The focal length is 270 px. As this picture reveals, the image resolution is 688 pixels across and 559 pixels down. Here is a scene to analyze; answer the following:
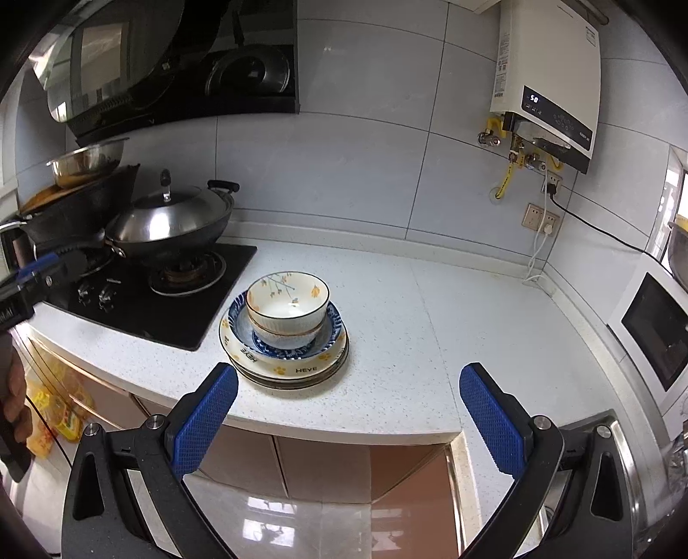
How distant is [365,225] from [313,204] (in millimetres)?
163

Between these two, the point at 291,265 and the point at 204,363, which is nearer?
the point at 204,363

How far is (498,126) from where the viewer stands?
0.526 metres

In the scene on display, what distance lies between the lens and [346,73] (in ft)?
1.657

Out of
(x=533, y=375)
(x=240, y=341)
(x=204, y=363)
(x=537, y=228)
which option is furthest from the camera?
(x=537, y=228)

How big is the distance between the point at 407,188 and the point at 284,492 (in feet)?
3.425

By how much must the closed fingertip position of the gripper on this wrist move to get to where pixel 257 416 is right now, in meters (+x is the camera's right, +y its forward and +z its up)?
(-0.118, 0.181, -0.138)

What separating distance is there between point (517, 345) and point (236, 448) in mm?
650

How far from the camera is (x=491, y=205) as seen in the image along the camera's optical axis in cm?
69.4

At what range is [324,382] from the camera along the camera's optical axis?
0.377 meters

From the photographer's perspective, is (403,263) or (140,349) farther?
(403,263)

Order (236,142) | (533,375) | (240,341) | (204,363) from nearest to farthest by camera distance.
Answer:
(240,341)
(204,363)
(533,375)
(236,142)

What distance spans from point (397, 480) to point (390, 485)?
73 millimetres

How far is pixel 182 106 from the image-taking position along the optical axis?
0.474 m

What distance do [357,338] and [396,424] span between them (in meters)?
0.180

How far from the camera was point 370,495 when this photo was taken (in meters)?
0.655

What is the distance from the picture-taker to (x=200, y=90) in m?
0.452

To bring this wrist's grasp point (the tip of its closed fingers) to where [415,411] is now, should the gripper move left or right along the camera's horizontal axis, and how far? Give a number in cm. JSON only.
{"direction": "right", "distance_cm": 10.5}

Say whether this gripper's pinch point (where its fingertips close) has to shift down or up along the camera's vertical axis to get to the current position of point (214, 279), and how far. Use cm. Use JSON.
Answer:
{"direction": "up", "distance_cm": 5.4}

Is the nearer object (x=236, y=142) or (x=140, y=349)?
(x=140, y=349)

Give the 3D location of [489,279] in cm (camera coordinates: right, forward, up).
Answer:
(46.1, 74.7, 2.5)

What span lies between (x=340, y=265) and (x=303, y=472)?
52.8cm

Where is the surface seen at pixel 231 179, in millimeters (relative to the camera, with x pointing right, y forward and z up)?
(-327, 666, 310)

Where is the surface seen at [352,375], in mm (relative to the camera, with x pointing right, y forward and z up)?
(13, 397, -138)

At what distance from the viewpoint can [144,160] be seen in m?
0.596

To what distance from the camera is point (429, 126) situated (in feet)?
1.897

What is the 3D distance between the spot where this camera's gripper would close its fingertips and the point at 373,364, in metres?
0.309
